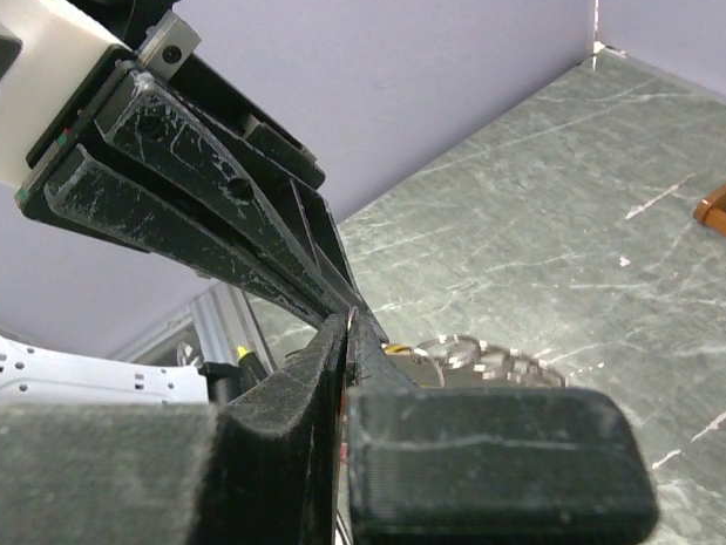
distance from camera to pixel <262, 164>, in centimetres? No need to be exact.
The camera is 18 centimetres from pixel <262, 164>.
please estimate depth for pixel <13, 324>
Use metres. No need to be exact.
Estimated at 0.65 metres.
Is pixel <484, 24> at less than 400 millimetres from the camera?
No.
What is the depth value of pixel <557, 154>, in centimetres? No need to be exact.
That's 67 centimetres.
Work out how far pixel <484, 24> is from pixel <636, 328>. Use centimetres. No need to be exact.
I'd say 48 centimetres.
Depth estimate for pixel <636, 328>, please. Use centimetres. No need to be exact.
That's 49 centimetres.
